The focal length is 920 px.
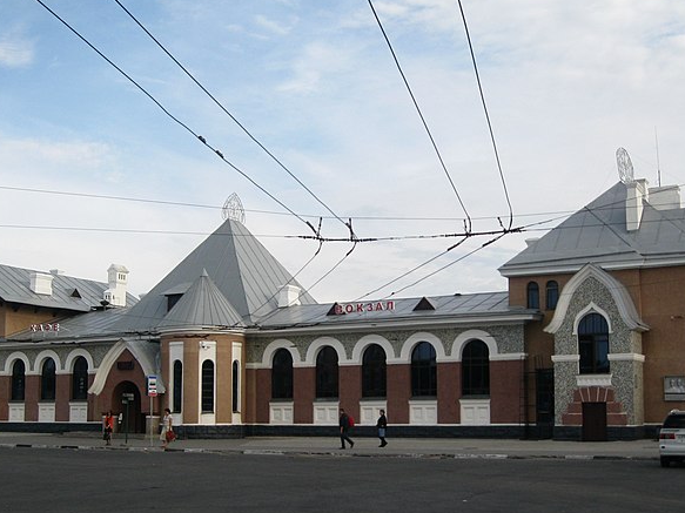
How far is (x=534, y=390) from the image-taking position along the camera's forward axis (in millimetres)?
39223

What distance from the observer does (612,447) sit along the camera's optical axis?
1285 inches

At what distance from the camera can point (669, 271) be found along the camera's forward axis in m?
37.8

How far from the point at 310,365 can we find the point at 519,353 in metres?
10.5

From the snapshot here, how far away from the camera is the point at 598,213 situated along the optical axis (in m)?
42.2

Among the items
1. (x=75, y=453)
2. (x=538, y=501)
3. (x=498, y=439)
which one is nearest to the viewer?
(x=538, y=501)

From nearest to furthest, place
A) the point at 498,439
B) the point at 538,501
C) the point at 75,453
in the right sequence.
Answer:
1. the point at 538,501
2. the point at 75,453
3. the point at 498,439

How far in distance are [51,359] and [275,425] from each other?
14.3 m

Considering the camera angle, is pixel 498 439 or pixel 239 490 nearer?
pixel 239 490

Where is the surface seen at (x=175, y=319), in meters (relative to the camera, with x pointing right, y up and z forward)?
(-7.90, -3.01, 43.64)

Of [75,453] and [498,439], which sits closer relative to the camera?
[75,453]

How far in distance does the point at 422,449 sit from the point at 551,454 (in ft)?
18.5

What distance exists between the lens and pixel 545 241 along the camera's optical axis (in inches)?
1641

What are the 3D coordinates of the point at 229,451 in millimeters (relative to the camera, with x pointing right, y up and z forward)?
(-4228, -7316, 34405)

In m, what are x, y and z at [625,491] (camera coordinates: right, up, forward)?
(5.48, -4.55, 17.74)

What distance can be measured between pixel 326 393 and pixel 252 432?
14.6 feet

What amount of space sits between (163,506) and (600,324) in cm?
2525

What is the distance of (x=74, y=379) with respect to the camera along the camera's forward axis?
49.5m

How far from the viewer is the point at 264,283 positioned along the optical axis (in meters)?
51.3

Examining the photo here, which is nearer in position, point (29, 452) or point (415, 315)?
point (29, 452)

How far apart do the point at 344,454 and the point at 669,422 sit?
11.6 metres

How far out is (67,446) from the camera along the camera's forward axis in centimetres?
3834

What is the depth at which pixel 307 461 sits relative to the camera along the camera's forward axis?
2801 cm
